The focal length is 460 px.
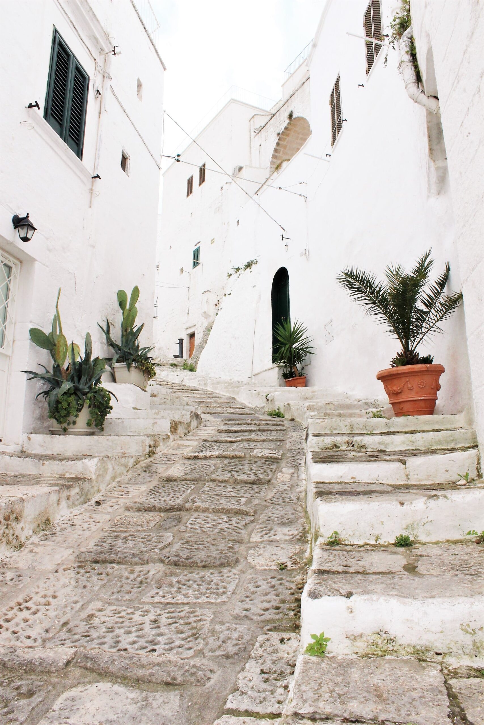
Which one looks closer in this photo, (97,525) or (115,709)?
(115,709)

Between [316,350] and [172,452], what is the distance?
16.7 ft

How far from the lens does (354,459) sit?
2.59 metres

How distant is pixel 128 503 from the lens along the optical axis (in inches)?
111

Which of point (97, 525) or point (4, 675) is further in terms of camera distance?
point (97, 525)

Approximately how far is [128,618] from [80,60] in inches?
239

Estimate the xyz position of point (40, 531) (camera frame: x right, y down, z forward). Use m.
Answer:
(-1.05, 0.89, 2.43)

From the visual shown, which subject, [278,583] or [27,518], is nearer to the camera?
[278,583]

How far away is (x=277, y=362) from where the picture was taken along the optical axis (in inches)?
354

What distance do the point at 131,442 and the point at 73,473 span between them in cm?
72

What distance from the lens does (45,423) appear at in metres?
4.37

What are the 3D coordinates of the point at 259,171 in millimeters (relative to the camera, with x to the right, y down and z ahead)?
(621, -6866, 16656)

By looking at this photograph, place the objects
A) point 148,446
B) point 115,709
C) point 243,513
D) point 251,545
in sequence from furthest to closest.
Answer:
point 148,446 → point 243,513 → point 251,545 → point 115,709

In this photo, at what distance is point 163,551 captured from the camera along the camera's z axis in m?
2.15

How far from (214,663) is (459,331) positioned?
129 inches

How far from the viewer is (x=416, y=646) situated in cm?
126

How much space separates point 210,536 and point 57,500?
3.07 ft

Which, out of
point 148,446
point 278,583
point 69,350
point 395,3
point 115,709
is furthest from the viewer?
point 395,3

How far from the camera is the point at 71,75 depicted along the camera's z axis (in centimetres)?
521

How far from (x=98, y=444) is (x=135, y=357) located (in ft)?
7.84

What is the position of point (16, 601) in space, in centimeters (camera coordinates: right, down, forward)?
(-88, 93, 180)

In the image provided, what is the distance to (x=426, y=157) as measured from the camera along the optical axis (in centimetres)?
443

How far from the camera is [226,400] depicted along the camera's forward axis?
25.7ft
